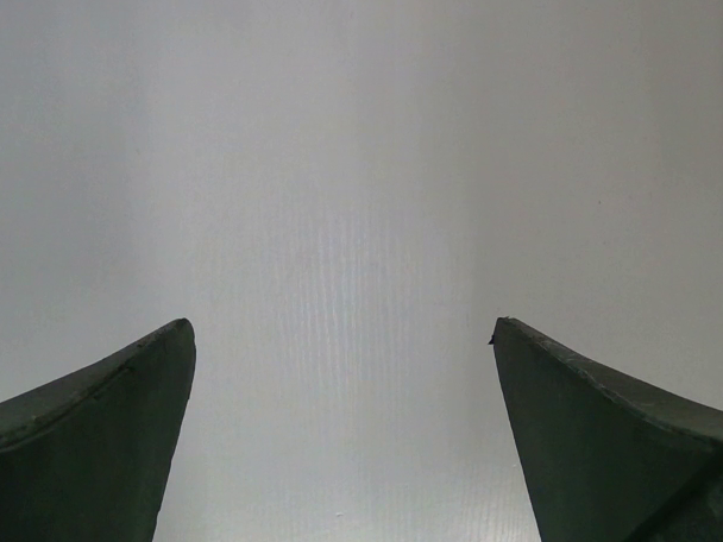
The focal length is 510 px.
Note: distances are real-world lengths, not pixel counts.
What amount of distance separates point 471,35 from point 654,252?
0.605 ft

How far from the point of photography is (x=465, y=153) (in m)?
0.263

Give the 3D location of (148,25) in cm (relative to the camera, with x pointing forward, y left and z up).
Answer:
(19.9, 8.5, 9.7)

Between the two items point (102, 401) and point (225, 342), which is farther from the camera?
point (225, 342)

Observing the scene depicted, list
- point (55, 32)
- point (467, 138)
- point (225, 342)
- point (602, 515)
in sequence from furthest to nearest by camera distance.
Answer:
point (467, 138) → point (225, 342) → point (55, 32) → point (602, 515)

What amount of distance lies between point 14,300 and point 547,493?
0.196 m

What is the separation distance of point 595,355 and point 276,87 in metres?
0.246

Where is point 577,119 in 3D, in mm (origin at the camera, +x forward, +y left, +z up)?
(289, -121, 85)

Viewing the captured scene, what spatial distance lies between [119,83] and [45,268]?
0.256 feet

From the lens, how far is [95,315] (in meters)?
0.205

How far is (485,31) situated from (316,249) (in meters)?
0.141

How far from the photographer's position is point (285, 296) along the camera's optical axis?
236mm

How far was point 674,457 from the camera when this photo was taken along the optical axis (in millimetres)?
69

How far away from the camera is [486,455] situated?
0.297 m

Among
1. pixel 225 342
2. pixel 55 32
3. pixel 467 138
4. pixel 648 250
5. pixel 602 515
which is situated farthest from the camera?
pixel 648 250

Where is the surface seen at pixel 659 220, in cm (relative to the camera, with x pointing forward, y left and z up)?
(32.6, -18.9, 3.2)

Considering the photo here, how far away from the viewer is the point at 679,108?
31.9 centimetres

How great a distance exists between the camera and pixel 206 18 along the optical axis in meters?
0.206

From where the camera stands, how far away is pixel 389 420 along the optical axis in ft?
0.876

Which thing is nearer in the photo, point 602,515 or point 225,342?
point 602,515

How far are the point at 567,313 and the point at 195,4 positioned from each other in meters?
0.254

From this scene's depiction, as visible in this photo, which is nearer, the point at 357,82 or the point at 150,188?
the point at 150,188

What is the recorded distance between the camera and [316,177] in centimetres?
23.4
